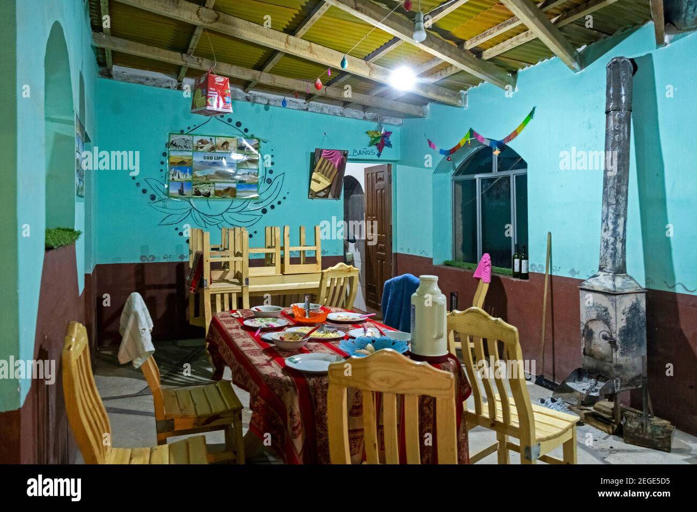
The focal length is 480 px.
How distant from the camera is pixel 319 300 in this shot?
3863 mm

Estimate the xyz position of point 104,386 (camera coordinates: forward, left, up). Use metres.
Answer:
(3.99, 2.03, -1.09)

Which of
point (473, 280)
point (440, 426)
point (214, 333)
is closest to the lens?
point (440, 426)

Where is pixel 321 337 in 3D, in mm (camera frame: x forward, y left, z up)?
(2445, 136, -418)

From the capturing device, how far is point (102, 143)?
17.2ft

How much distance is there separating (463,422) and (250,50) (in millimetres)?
4055

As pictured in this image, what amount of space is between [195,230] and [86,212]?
105 cm

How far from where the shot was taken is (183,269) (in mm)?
5578

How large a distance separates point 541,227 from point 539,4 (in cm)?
184

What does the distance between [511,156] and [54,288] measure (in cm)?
429

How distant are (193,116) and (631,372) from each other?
16.5 ft

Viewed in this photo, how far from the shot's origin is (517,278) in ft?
15.0

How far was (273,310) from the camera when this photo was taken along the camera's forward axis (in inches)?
118

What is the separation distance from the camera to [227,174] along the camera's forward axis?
5781mm

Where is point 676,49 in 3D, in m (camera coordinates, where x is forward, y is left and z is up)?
(3.23, -2.21, 1.40)

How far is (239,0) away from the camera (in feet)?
12.2

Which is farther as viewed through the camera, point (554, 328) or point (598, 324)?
point (554, 328)

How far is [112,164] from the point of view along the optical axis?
5.29 meters

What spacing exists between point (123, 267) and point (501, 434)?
176 inches

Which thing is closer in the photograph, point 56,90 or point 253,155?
point 56,90

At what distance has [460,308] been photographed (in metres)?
5.37

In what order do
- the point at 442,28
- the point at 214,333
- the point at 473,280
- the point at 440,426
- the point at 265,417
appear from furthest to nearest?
1. the point at 473,280
2. the point at 442,28
3. the point at 214,333
4. the point at 265,417
5. the point at 440,426
